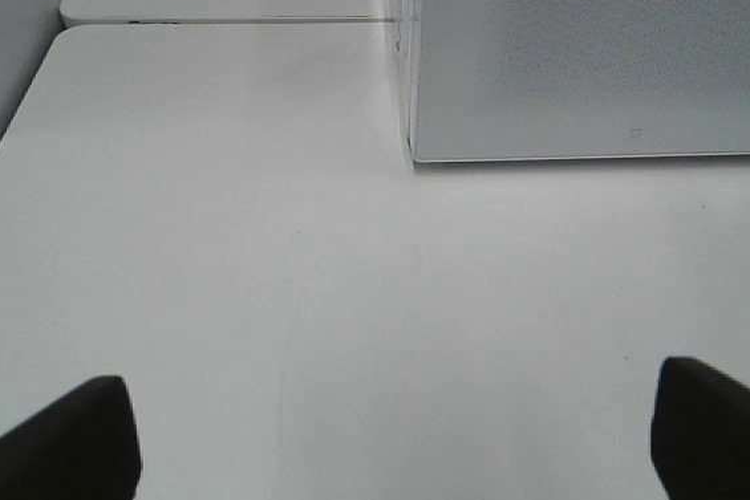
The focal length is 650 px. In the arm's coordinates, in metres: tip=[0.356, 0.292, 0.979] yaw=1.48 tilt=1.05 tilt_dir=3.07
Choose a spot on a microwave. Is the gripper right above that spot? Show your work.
Microwave: at (519, 68)
Spot straight below the gripper: below the picture
Offset right in the picture ~ 0.089 m
Offset up in the picture ~ 0.365 m
Picture right, in the arm's axes = (cos(yaw), sin(yaw)) = (cos(1.48), sin(1.48)) = (0.091, 0.996)
Picture up, in the arm's axes = (-sin(yaw), cos(yaw)) = (-0.996, 0.091)
Move = offset right * picture right + offset up * picture up = 0.089 * (0.091, 0.996) + 0.365 * (-0.996, 0.091) = (-0.355, 0.122) m
Goal = tip + move = (0.356, 0.292) + (-0.355, 0.122) = (0.001, 0.414) m
Distance to move = sqrt((-0.355)**2 + 0.122**2) = 0.375 m
Lined up (within 0.02 m)? 0.375 >= 0.02, so no
